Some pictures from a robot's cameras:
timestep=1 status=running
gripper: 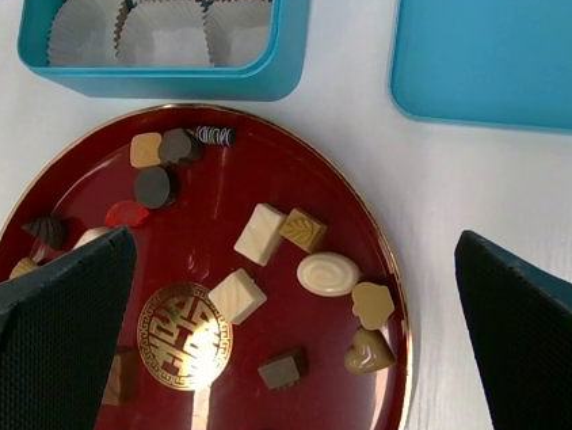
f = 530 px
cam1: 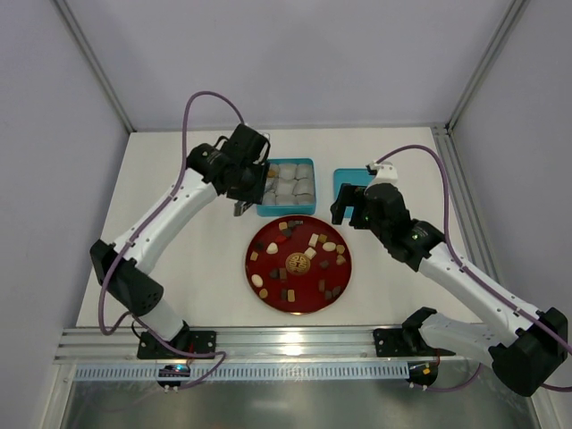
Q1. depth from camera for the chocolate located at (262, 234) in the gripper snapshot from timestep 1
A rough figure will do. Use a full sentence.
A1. From where the picture was taken, the chocolate located at (262, 234) in the gripper snapshot from timestep 1 is about 33 cm away.

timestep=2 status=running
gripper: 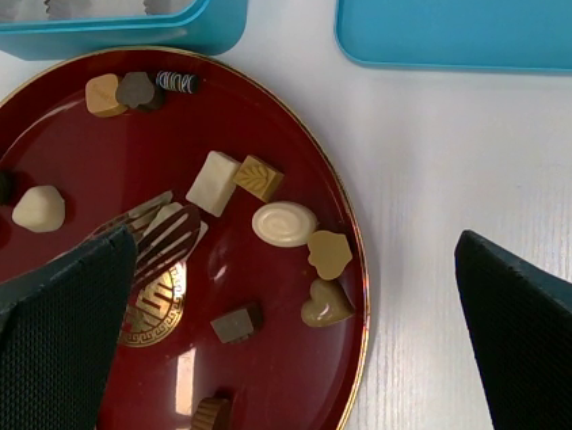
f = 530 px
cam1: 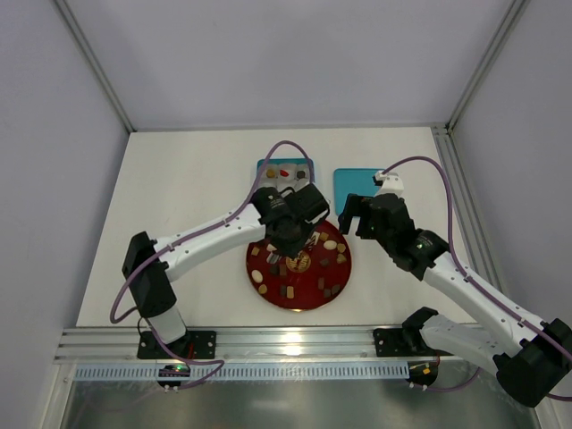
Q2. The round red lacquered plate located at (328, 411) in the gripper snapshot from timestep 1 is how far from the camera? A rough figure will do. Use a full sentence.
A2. Along the camera's viewing axis, the round red lacquered plate located at (328, 411) in the gripper snapshot from timestep 1 is 32 cm out.

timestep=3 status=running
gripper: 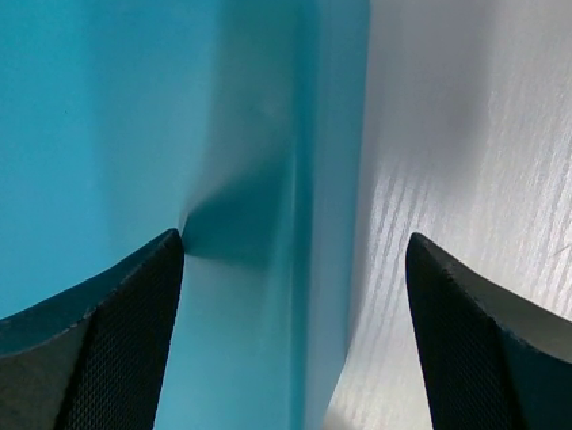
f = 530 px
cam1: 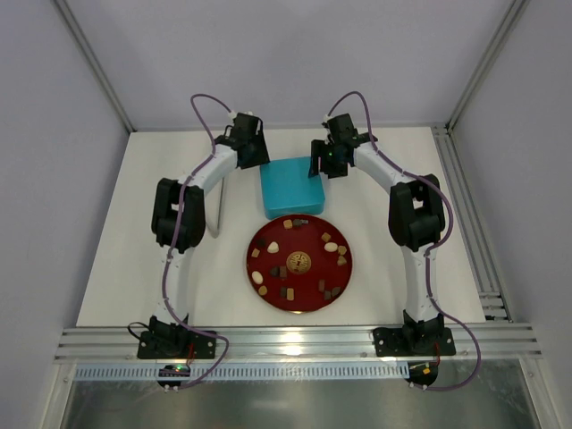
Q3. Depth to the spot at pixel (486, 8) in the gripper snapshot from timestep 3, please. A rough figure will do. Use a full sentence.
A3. From the lens, the spot at pixel (486, 8) in the gripper snapshot from timestep 3 is about 16 cm away.

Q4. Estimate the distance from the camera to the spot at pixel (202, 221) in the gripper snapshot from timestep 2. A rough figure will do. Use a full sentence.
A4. From where the picture was taken, the spot at pixel (202, 221) in the gripper snapshot from timestep 2 is about 33 cm away.

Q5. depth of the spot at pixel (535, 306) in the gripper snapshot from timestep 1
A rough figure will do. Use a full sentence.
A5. Seen from the camera, the spot at pixel (535, 306) in the gripper snapshot from timestep 1 lies at a depth of 10 cm.

